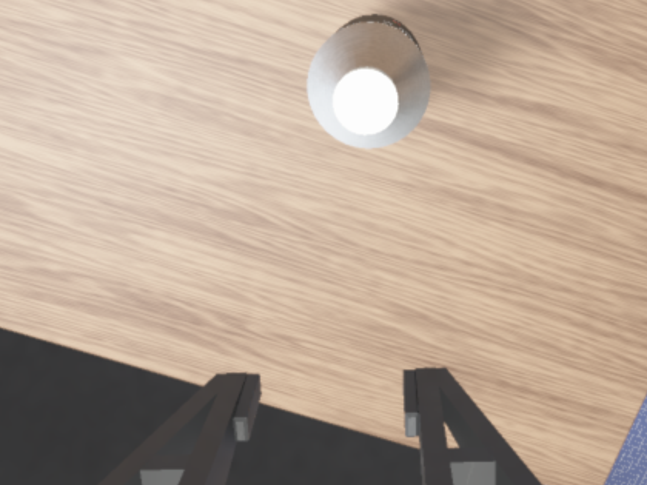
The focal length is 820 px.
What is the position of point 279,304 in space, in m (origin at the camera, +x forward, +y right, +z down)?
(0.611, -0.032, 0.046)

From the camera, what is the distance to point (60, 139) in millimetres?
587

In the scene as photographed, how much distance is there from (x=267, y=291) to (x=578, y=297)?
0.229 m

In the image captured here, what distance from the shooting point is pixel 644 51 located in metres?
0.535

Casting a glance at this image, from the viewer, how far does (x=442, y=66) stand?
549mm

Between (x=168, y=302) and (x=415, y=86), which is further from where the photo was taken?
(x=168, y=302)

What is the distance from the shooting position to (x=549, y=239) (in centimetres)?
58.0

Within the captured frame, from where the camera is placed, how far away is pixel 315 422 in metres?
1.096

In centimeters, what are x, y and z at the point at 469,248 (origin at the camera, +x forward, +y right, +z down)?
(58.7, 10.5, 0.4)

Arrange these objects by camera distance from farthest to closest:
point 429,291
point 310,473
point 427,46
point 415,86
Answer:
point 310,473 > point 429,291 > point 427,46 > point 415,86

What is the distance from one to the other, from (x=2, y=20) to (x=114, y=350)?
0.806 feet

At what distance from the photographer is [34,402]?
0.968 m

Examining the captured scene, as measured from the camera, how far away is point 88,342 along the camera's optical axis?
2.078 ft

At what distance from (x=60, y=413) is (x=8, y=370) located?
0.334ft

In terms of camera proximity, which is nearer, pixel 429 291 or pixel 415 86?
pixel 415 86

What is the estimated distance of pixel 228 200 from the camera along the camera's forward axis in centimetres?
59.0

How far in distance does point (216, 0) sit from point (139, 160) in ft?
0.406
